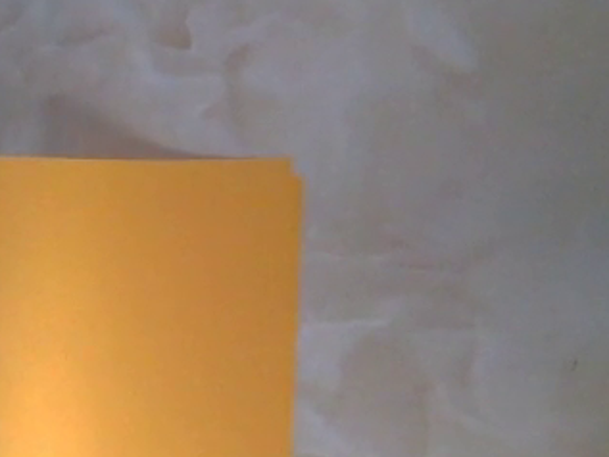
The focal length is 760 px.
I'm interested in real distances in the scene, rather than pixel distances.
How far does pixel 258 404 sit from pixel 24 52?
0.126m

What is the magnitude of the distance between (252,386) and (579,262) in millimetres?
74

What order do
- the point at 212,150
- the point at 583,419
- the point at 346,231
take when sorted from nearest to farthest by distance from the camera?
the point at 583,419, the point at 346,231, the point at 212,150

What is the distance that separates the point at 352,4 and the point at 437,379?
7.5 cm

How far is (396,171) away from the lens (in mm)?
149

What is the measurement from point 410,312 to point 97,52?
0.110m

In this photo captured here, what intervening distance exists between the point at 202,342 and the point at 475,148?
74mm

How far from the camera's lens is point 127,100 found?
0.626 ft

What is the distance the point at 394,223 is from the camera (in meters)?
0.149

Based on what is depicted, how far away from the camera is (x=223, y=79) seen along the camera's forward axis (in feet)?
0.568

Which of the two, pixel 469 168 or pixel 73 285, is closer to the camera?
pixel 469 168

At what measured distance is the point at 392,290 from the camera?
149 millimetres

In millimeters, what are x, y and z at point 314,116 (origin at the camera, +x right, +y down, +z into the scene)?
(2, -23, 160)

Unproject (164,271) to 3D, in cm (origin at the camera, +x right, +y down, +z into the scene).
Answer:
(-3.3, 1.0, 17.6)

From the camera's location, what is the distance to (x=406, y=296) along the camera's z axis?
147 millimetres

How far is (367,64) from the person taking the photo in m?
0.153

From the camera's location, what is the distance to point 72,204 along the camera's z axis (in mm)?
181

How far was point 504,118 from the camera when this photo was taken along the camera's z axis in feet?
0.452

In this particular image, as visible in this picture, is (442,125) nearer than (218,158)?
Yes

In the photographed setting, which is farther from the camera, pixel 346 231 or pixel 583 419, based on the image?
pixel 346 231

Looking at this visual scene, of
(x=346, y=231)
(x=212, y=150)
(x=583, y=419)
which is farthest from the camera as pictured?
(x=212, y=150)

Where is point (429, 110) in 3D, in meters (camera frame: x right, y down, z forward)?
(0.023, -0.022, 0.146)

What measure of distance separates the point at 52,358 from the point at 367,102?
0.315ft
